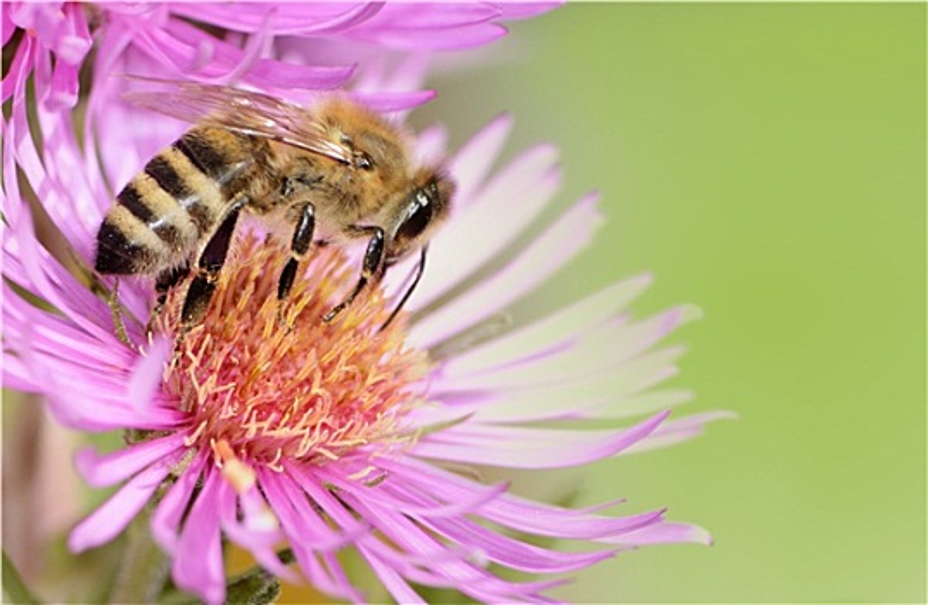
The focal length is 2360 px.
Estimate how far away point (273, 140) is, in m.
0.08
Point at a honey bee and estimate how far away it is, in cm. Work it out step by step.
Location: (268, 180)
Edges: (106, 215), (448, 177)
Apparent span = √((448 - 106)² + (215 - 177)²) = 344 px
Real span ≈ 1.2 cm
Distance = focal length × real span / apparent span = 2360 × 1.2 / 344 = 8.2 cm
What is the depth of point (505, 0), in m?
0.08
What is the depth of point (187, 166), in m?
0.08
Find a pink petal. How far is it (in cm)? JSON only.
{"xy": [531, 445], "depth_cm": 9.3}
